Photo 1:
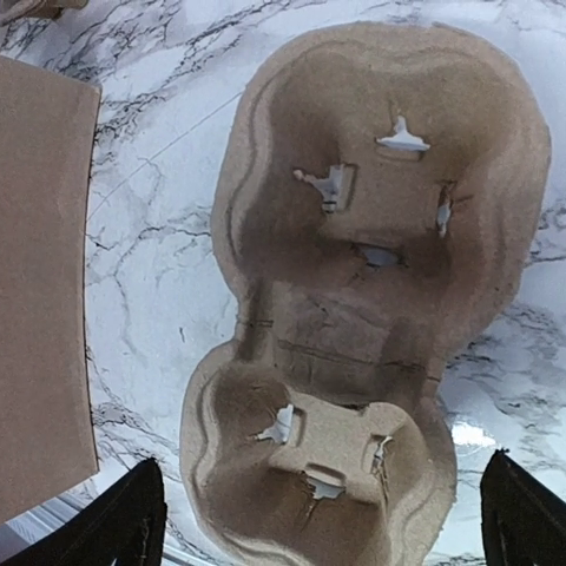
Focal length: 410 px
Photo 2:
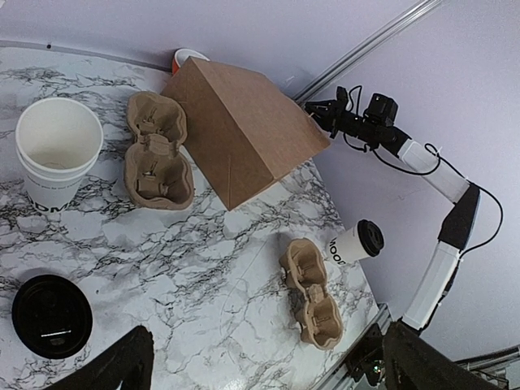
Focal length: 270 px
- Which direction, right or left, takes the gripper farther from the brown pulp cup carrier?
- Right.
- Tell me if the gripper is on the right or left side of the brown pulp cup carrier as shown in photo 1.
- Left.
